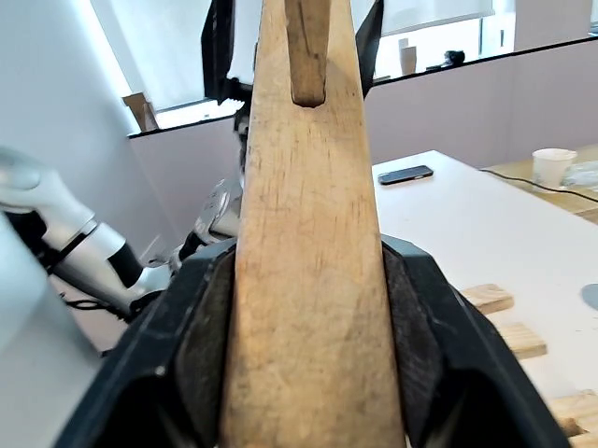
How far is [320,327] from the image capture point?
72 mm

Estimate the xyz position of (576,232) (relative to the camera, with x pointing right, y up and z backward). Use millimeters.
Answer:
(470, 3, -486)

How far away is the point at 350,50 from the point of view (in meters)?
0.116

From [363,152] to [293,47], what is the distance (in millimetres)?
40

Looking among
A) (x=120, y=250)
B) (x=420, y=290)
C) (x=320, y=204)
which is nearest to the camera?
(x=420, y=290)

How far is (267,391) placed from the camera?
2.62 inches

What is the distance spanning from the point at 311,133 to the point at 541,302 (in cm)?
43.9

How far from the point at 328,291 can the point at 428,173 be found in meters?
0.885

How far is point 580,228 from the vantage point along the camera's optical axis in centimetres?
49.4

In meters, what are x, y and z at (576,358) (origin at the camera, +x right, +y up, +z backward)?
(0.294, -0.135, -0.302)

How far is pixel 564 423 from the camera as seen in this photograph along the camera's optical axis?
0.826ft

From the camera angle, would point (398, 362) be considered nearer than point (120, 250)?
Yes

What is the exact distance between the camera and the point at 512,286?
16.33 inches

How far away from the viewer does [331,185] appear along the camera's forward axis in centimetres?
9.1

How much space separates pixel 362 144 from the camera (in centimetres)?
10.0

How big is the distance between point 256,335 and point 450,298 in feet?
0.150

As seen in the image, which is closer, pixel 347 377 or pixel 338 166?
pixel 347 377
